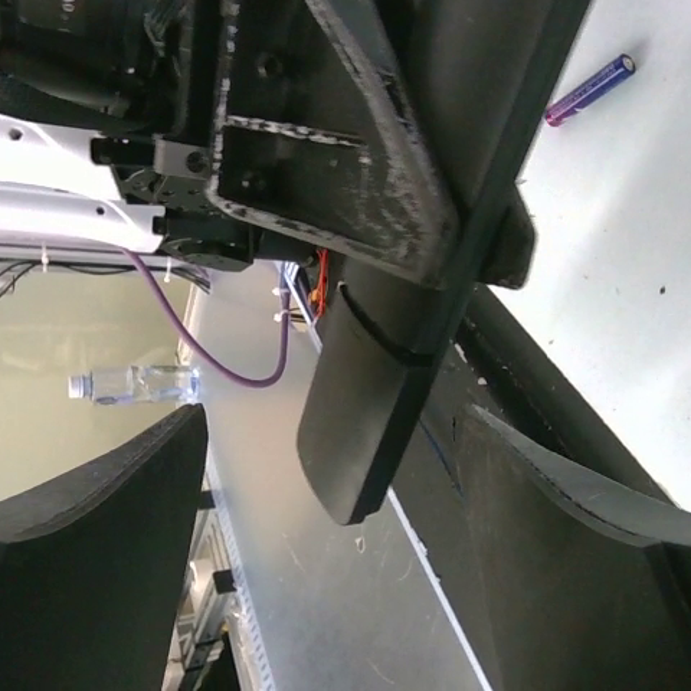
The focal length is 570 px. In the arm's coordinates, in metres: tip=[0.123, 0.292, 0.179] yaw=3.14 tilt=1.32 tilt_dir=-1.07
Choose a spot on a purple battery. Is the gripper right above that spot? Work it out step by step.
Purple battery: pixel (621, 68)
Going straight down, the gripper lands at: (332, 413)
Error right in the image ≈ -0.008 m (as if seen from straight overhead; perspective puts the point's pixel right of the landing spot)
Error up in the image ≈ 0.149 m
Image right, in the arm's axes = (cos(yaw), sin(yaw)) = (cos(3.14), sin(3.14)) = (-1.000, 0.002)
Image up, in the arm's axes = (-sin(yaw), cos(yaw)) = (-0.002, -1.000)
Move = error right * image right + error up * image up = -0.008 * (-1.000, 0.002) + 0.149 * (-0.002, -1.000) = (0.008, -0.149) m
Target = tip + move = (0.123, 0.292) + (0.008, -0.149) = (0.131, 0.143) m
Distance to move = sqrt(0.008^2 + (-0.149)^2) = 0.149 m
Lined up (within 0.02 m)? 0.149 >= 0.02, so no
